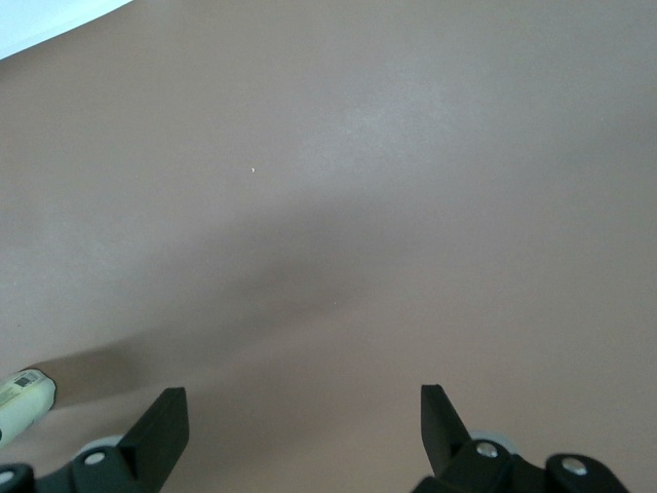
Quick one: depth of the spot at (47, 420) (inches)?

About 22.8 inches from the camera.

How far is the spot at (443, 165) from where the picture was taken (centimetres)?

51.6 centimetres, roughly.

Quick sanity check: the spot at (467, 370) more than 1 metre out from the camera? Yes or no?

no

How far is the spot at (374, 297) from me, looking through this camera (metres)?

0.546 metres.

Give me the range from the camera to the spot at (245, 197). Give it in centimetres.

Approximately 52.3 centimetres.

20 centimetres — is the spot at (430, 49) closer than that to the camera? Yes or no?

no

